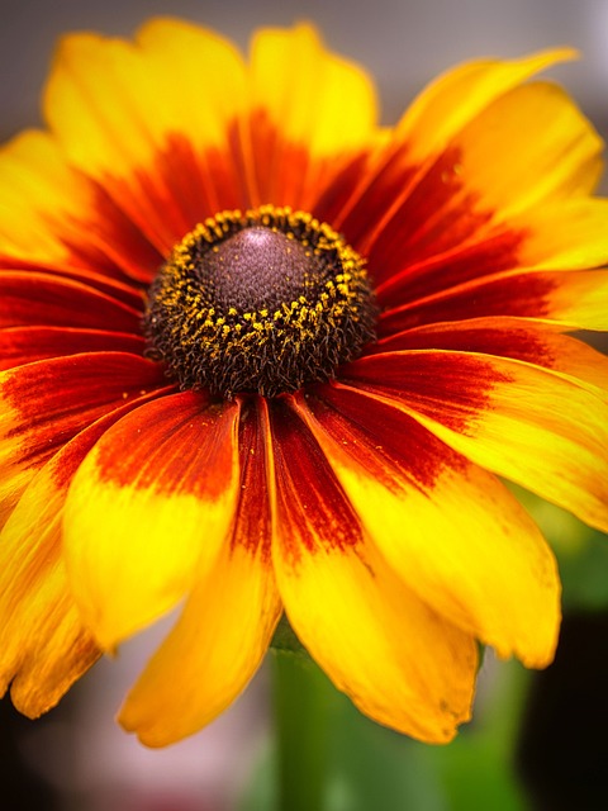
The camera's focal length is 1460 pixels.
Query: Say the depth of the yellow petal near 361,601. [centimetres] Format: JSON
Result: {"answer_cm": 13.2}
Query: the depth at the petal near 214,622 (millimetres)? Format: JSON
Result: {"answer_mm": 129}
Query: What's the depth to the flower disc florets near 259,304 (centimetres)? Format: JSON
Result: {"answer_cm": 15.5}
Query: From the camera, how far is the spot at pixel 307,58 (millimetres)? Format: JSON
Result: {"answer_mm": 186}
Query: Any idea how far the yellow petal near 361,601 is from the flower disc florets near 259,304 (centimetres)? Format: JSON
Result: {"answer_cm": 3.8}
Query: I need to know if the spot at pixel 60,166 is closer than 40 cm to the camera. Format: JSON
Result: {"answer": true}
